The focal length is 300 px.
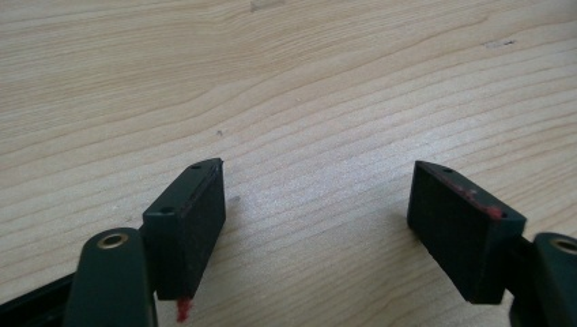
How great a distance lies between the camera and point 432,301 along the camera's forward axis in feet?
0.31

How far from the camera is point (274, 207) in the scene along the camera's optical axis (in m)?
0.11

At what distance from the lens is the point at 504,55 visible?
0.15 metres

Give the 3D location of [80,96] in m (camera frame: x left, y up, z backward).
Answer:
(0.096, 0.031, -0.135)

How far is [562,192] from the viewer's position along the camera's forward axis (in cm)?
11.2

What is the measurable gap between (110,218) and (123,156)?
0.03m

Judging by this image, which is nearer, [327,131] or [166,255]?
[166,255]

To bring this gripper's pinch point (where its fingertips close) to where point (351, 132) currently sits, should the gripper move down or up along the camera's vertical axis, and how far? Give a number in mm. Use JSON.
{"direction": "up", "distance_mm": 21}

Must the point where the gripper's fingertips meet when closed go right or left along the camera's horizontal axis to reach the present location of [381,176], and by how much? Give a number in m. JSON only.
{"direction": "right", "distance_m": 0.027}

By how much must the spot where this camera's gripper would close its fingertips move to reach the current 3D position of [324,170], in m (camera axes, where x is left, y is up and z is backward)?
(-0.005, 0.005, -0.003)

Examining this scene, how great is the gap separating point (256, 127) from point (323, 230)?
5.2cm

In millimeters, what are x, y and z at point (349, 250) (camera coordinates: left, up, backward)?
(-21, -30, -102)

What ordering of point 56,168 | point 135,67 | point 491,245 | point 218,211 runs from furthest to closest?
point 135,67, point 56,168, point 218,211, point 491,245

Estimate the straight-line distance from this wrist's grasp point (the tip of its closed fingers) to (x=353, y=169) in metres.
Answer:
0.02

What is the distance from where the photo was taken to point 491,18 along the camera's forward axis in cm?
16.4

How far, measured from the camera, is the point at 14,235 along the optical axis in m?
0.10

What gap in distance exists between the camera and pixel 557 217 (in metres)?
0.11

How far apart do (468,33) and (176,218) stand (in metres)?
0.17

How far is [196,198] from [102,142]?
0.08m

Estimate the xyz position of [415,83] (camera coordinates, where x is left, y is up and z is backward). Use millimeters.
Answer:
(-60, 38, -140)

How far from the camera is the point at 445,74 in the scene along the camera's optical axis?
0.467 feet

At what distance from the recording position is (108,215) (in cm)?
10.8

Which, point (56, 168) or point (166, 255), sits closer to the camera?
point (166, 255)

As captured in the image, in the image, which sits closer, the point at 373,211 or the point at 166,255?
the point at 166,255

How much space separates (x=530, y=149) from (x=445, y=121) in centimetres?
3.5

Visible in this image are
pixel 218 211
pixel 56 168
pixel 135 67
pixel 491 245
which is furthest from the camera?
pixel 135 67

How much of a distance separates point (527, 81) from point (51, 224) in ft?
0.70
